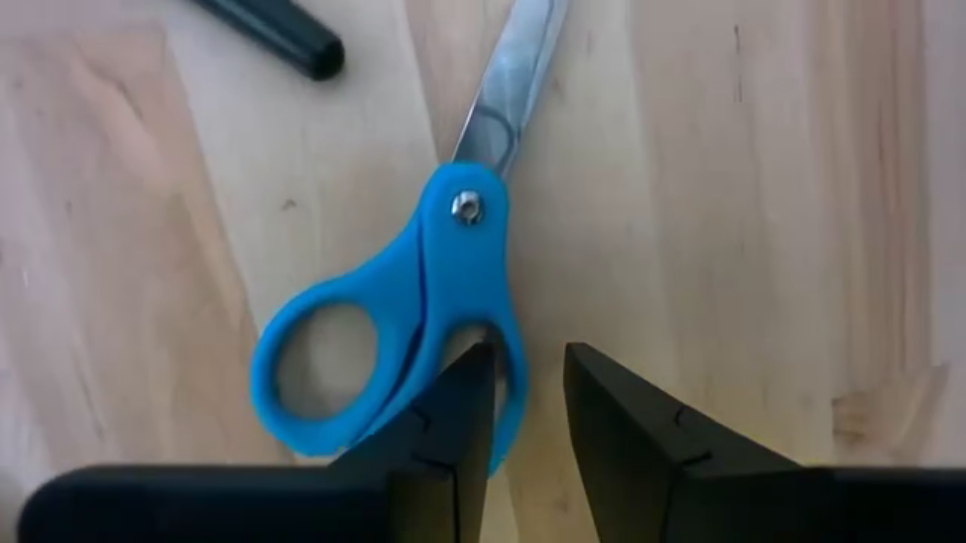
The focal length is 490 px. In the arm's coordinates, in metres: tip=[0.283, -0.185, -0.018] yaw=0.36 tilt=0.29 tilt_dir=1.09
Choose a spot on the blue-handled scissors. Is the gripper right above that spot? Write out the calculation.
Blue-handled scissors: at (409, 323)
Spot straight below the gripper: (532, 361)
Gap right in the picture ≈ -0.027 m
Gap up in the picture ≈ 0.011 m
Picture right, in the arm's axes = (cos(yaw), sin(yaw)) = (cos(0.36), sin(0.36)) = (0.936, 0.352)
Picture up, in the arm's axes = (-sin(yaw), cos(yaw)) = (-0.352, 0.936)
Move = gap right × picture right + gap up × picture up = -0.027 × (0.936, 0.352) + 0.011 × (-0.352, 0.936) = (-0.029, 0.001) m
New position = tip + move = (0.283, -0.185) + (-0.029, 0.001) = (0.254, -0.184) m
Distance to move = √((-0.029)² + 0.001²) = 0.029 m
Lined up (within 0.02 m)? 0.029 ≥ 0.02, so no
